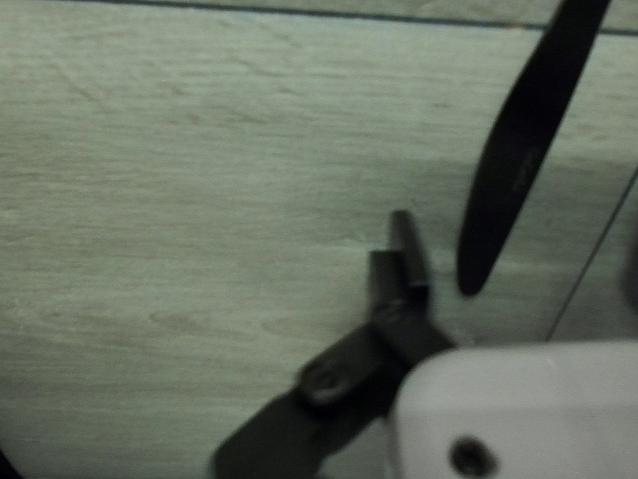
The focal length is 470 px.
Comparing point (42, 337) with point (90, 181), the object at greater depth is point (42, 337).
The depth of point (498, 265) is 8 inches.
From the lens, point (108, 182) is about 7 inches away.
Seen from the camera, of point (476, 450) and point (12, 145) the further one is point (12, 145).
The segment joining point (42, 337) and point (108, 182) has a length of 4 inches.
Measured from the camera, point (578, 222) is 7 inches away.
